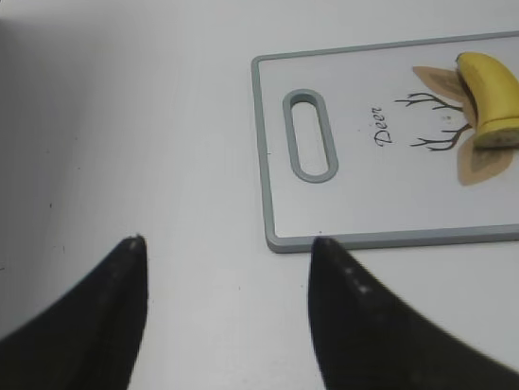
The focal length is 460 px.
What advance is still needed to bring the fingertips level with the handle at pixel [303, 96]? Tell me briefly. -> Estimated 339 mm.
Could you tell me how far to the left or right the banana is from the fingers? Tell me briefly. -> 230 mm right, more or less.
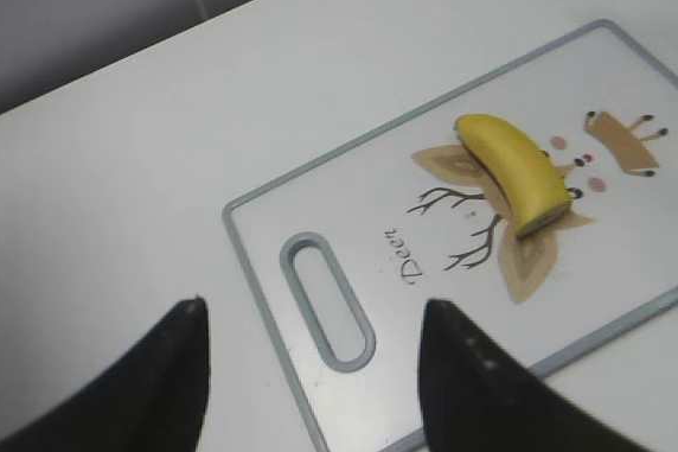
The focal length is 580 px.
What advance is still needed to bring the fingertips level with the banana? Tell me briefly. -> Estimated 287 mm.
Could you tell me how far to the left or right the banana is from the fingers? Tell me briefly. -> 148 mm right, more or less.
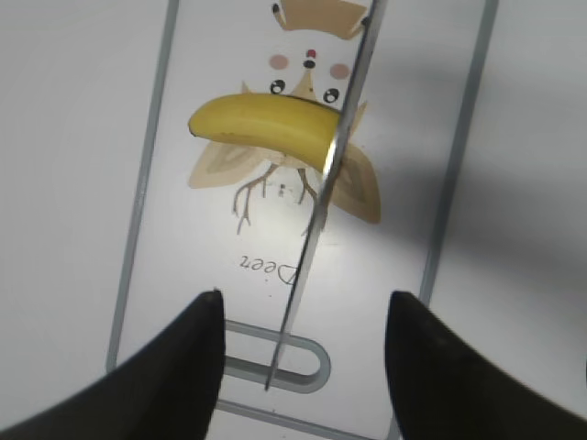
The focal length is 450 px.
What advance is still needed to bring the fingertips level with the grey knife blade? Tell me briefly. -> Estimated 224 mm.
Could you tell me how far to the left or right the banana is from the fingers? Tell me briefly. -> 3 mm left, more or less.
